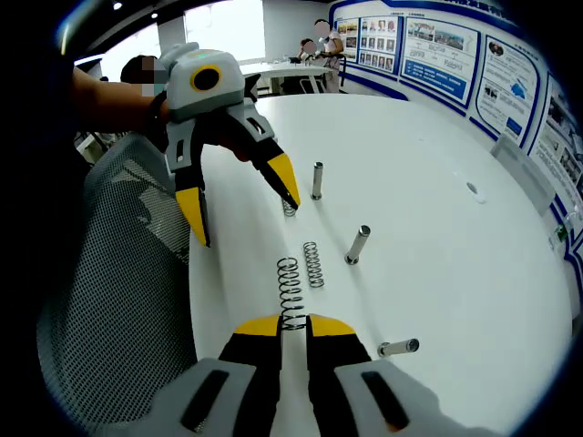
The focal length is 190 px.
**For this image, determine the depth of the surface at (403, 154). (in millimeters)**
Roughly 374 mm

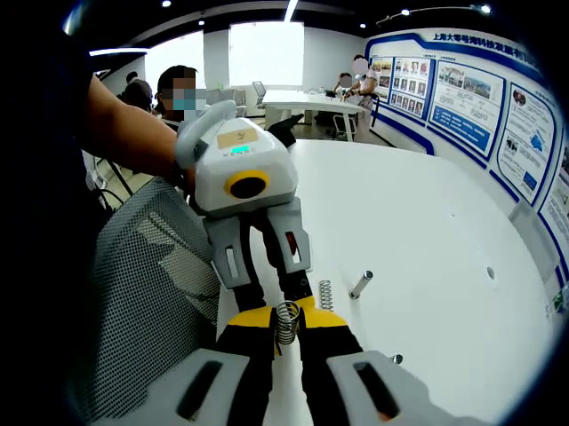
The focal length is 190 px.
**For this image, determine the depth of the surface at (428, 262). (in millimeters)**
Roughly 279 mm

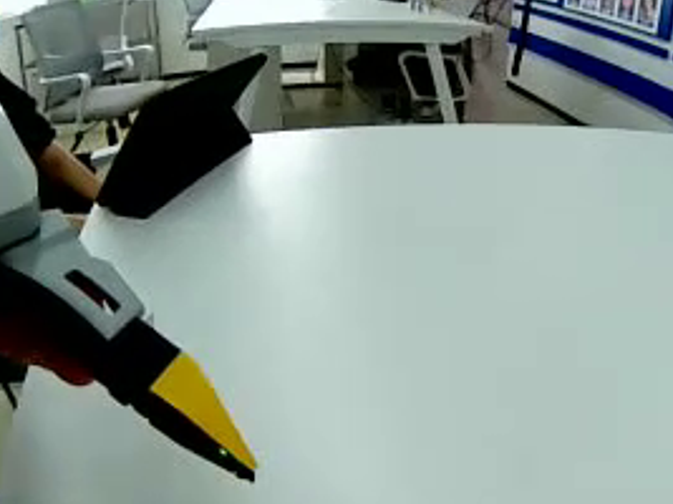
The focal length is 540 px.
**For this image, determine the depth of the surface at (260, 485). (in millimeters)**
Roughly 246 mm

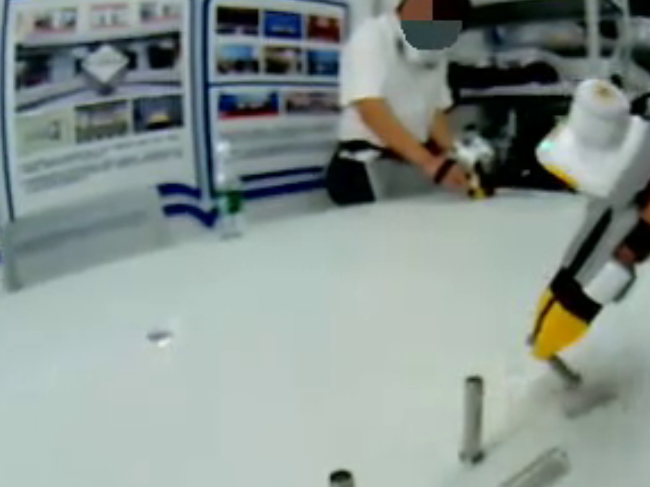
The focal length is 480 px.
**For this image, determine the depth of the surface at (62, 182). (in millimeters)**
Roughly 1962 mm

